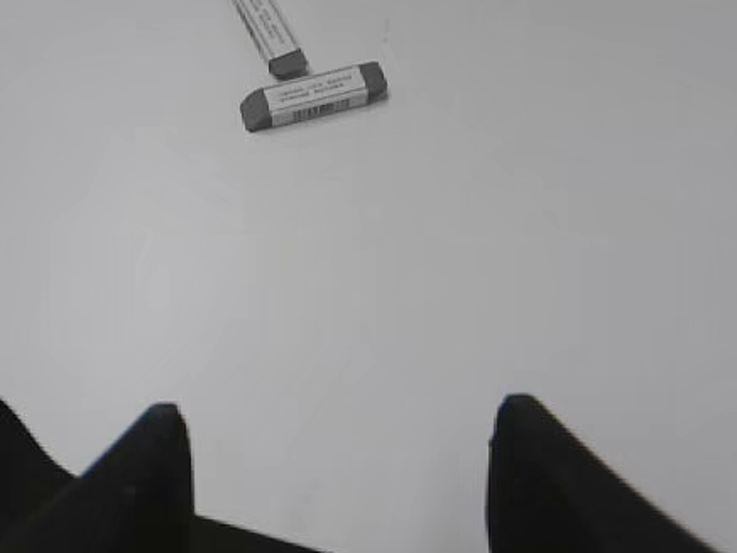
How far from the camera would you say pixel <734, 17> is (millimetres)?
405mm.
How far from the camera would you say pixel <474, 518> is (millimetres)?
314mm.
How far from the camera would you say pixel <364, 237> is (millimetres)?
351mm.
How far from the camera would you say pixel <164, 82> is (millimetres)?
371mm.
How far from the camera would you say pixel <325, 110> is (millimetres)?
368mm.
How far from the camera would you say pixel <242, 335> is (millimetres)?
333mm.
